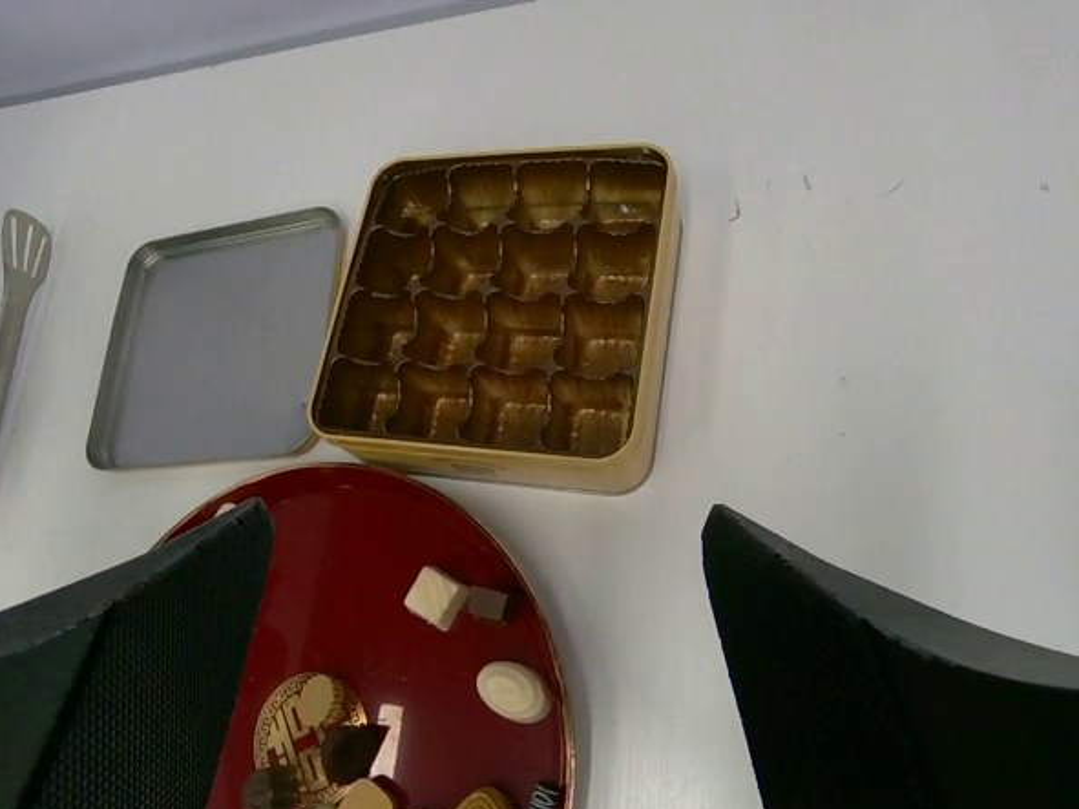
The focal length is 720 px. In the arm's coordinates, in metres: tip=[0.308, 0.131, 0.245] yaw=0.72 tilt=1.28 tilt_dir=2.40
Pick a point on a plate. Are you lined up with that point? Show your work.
Plate: at (358, 528)
Where the gripper would land, going straight down: (645, 645)
Error right in the picture ≈ -0.160 m
Error up in the picture ≈ 0.070 m
Picture right, in the arm's axes = (cos(yaw), sin(yaw)) = (cos(0.72), sin(0.72)) = (0.752, 0.659)
Picture up, in the arm's axes = (-sin(yaw), cos(yaw)) = (-0.659, 0.752)
Move = error right * picture right + error up * picture up = -0.160 * (0.752, 0.659) + 0.070 * (-0.659, 0.752) = (-0.166, -0.053) m
Target = tip + move = (0.308, 0.131) + (-0.166, -0.053) = (0.142, 0.078) m
Length of the move = sqrt((-0.166)^2 + (-0.053)^2) = 0.174 m
Lined up (within 0.02 m)? 0.174 >= 0.02, so no
